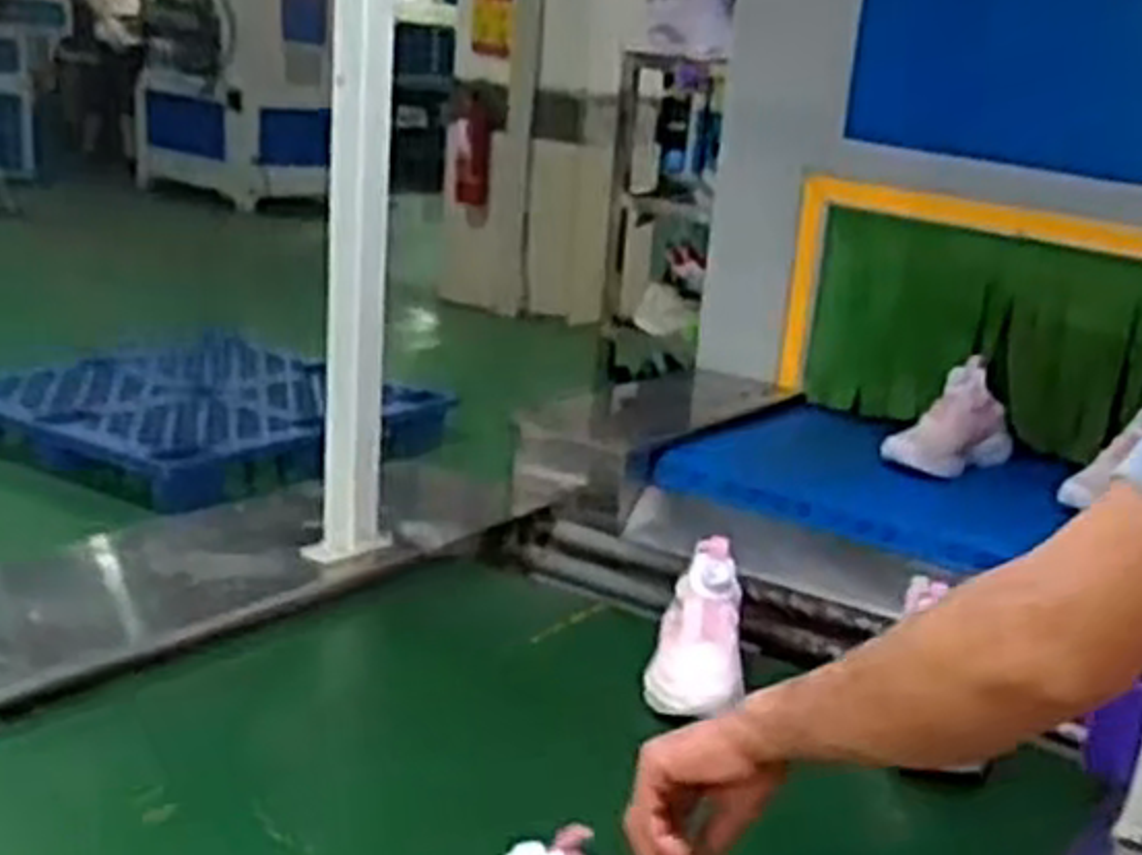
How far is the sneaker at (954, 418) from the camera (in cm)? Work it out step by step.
Opposite edges: (984, 358), (884, 461)
Actual span across the view ~ 18.5 cm
Span in the image = sqrt((984 - 884)**2 + (461 - 358)**2) = 144 px
Focal length ~ 1470 px
Distance = focal length * actual span / span in the image = 1470 * 18.5 / 144 = 188.9 cm
